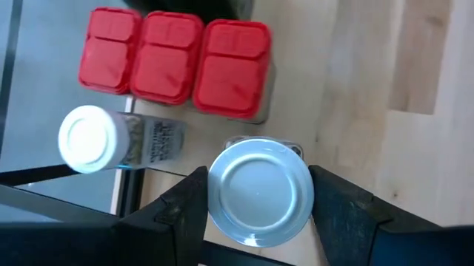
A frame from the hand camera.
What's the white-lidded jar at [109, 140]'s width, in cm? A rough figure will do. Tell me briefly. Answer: To fit around the white-lidded jar at [109, 140], the fingers should spread 4 cm.
